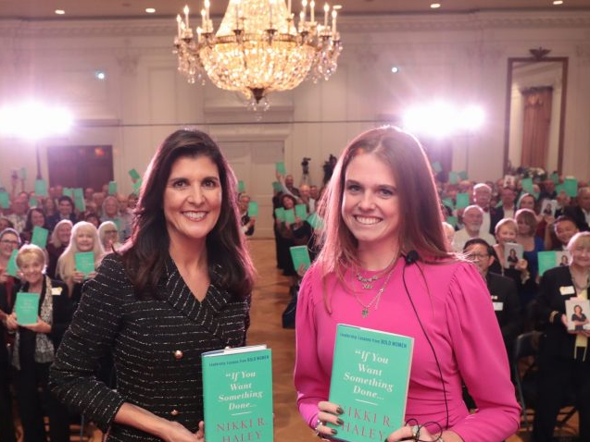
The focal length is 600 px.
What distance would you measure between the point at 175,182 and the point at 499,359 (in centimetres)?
93

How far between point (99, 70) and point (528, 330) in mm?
11504

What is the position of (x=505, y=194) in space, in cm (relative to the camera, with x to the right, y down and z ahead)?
(278, -35, 827)

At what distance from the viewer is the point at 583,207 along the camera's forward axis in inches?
309

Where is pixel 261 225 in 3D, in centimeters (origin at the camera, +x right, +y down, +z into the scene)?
(-85, 11, 1483)

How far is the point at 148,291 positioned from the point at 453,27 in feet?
46.0

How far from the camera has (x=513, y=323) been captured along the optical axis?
4.38 metres

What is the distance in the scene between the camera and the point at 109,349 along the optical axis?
1.54 meters

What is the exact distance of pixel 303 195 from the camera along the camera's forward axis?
38.9 feet

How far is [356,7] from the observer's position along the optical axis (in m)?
13.3

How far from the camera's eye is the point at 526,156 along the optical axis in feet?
60.1

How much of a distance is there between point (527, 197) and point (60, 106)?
10.2m

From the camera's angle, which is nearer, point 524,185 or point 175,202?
point 175,202

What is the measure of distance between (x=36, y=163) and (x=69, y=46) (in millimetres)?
2798

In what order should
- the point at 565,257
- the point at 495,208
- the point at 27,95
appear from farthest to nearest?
the point at 27,95
the point at 495,208
the point at 565,257

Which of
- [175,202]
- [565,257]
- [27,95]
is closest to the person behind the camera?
[175,202]

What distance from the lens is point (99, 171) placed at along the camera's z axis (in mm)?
14000

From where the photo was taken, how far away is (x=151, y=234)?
1565mm

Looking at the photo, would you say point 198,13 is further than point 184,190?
Yes

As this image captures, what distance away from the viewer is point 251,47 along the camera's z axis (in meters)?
6.37

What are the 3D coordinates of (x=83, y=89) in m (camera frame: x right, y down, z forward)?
(-4.90, -3.06, 13.53)

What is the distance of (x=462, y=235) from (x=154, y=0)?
8746 millimetres

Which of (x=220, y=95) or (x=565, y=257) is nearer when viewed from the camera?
(x=565, y=257)
